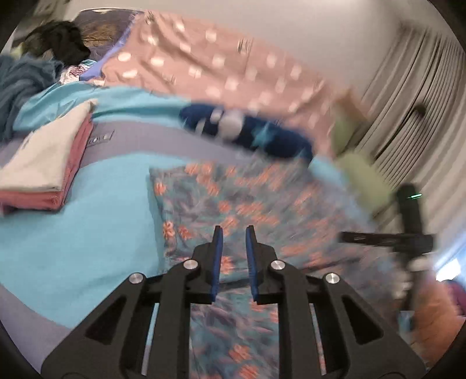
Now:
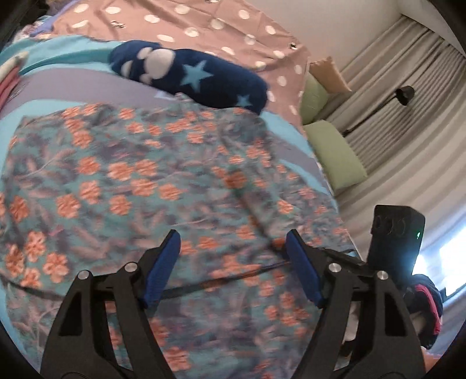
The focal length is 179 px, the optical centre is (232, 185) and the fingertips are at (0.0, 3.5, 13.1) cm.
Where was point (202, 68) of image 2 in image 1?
[266, 132]
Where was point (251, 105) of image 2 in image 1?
[304, 160]
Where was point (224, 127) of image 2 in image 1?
[288, 179]
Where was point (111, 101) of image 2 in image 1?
[212, 161]
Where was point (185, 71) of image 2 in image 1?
[254, 135]
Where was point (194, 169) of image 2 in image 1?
[281, 207]
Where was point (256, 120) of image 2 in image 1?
[308, 171]
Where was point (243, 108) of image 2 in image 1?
[298, 163]
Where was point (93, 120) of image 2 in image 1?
[214, 177]
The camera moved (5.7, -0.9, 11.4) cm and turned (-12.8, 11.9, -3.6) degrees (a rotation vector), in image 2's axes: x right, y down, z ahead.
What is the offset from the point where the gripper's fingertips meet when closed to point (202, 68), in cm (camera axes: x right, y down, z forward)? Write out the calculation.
Same point in image 1: (266, 132)
Lens distortion: too large to triangulate
Depth by eye ≈ 24.9 cm
Right of the camera ≈ -5.0 cm
Down from the camera ≈ -19.3 cm
From the fingertips = (right, down, depth) − fingertips = (-5.0, -19.3, 24.9) − (0.0, 3.5, 13.1) = (-5.0, -22.8, 11.8) cm
Would closing now pinch that exact spot? no
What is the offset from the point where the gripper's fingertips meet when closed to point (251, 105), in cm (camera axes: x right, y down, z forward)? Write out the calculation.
Same point in image 1: (304, 160)
Lens distortion: too large to triangulate
Depth by eye ≈ 27.0 cm
Right of the camera ≈ 3.2 cm
Down from the camera ≈ -12.9 cm
From the fingertips = (right, down, depth) − fingertips = (3.2, -12.9, 27.0) − (0.0, 3.5, 13.1) = (3.2, -16.4, 13.9) cm
Would closing now pinch that exact spot? no
